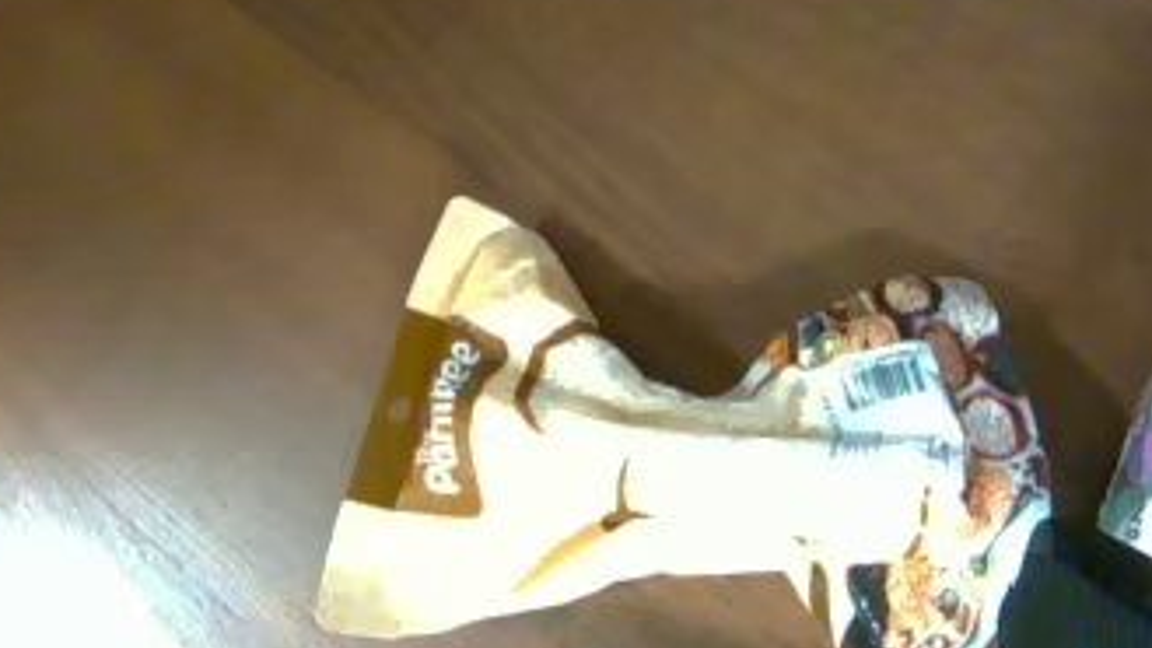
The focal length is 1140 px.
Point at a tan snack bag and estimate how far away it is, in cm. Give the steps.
Position in the image: (558, 481)
Edges: (376, 412), (1037, 519)
Size in pixels = sqrt((1037 - 376)^2 + (519 - 412)^2) = 670 px
Real size: about 20.6 cm
Distance from the camera = focal length * real size / size in pixels = 1140 * 20.6 / 670 = 35.1 cm
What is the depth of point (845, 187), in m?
0.394
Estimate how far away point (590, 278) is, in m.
0.417
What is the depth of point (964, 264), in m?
0.373
